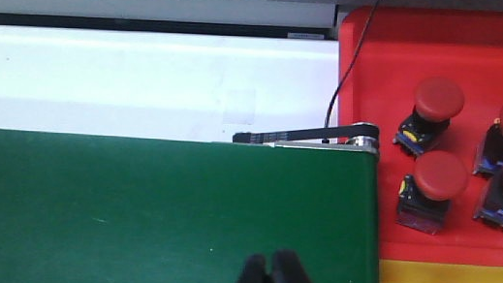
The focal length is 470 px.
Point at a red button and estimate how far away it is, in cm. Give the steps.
Location: (440, 175)
Edges: (414, 175), (467, 175)
Apparent span = 467 - 414 = 53 px
Real span ≈ 3.6 cm
Distance = focal length · real span / apparent span = 470 · 3.6 / 53 = 31.9 cm
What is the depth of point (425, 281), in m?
0.37
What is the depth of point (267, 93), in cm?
47.7
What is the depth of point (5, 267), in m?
0.33
